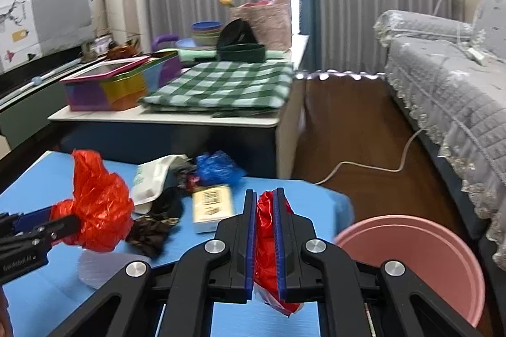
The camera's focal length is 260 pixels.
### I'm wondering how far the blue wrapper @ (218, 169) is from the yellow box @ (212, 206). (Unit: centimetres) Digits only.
5.9

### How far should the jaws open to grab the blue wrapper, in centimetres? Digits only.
5.1

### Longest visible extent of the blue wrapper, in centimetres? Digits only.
7.3

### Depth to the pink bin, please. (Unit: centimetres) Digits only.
33.7

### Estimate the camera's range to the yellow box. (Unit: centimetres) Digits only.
32.7

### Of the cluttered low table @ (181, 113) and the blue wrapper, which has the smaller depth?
blue wrapper

